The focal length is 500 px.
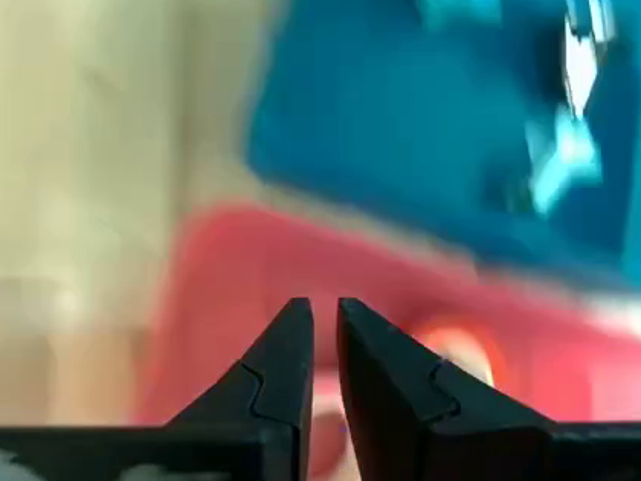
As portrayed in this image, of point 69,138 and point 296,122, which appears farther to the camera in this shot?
point 296,122

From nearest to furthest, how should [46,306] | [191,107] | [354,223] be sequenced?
[46,306], [191,107], [354,223]

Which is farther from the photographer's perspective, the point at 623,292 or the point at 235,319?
the point at 623,292

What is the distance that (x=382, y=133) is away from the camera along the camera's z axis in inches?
10.07

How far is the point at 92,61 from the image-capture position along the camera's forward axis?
0.693 ft

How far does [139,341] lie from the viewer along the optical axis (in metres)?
0.205

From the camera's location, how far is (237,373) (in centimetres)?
7.0

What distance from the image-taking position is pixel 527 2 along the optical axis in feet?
0.989

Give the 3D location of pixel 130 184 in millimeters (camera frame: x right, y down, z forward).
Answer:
(-83, -25, 211)

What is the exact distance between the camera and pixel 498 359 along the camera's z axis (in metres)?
0.264

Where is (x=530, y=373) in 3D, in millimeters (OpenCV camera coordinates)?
(111, 70, 270)

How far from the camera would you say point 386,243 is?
0.823 ft

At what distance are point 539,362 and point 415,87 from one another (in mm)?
161

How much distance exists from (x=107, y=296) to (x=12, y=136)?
0.077m

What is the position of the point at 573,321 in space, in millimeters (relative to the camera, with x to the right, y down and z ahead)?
(140, 45, 285)

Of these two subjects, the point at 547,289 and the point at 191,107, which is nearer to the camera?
the point at 191,107

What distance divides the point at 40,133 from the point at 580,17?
0.297 m

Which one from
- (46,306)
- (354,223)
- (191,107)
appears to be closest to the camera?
(46,306)

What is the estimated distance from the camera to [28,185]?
0.645 feet

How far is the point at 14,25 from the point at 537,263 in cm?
27.8

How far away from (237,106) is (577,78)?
0.193 m

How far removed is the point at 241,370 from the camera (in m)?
0.071

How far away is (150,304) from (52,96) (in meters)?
0.098
